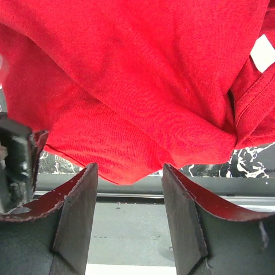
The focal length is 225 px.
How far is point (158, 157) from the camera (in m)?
0.265
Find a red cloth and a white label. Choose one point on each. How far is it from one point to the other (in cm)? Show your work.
Red cloth: at (135, 74), depth ≈ 21.1 cm
White label: at (264, 53), depth ≈ 19.4 cm
Difference across the image ≈ 11.3 cm
Depth difference = 21.1 - 19.4 = 1.7 cm
Straight-line distance = √(difference across the image² + depth difference²) = √(11.3² + 1.7²) = 11.4 cm
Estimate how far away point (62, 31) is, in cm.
20.8
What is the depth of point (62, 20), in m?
0.205
